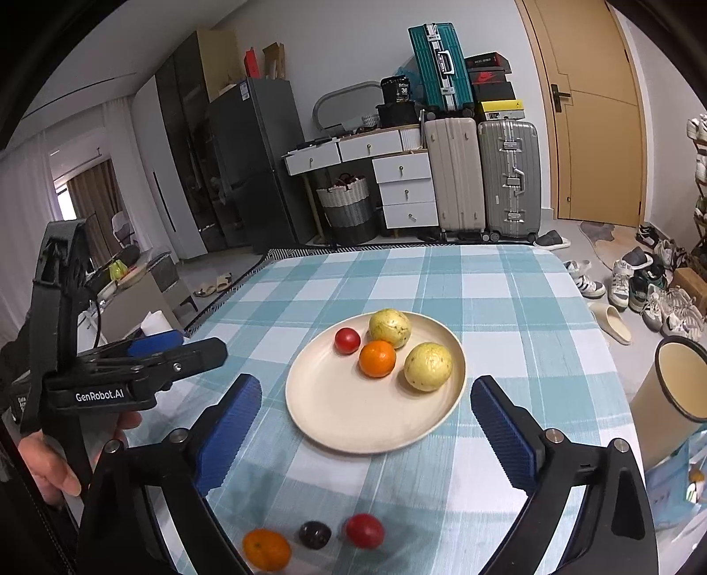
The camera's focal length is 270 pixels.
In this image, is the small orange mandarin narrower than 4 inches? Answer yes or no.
yes
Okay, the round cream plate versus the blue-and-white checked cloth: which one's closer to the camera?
the round cream plate
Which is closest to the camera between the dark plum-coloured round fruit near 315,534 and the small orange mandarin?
the dark plum-coloured round fruit
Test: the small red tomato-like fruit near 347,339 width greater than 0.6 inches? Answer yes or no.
yes
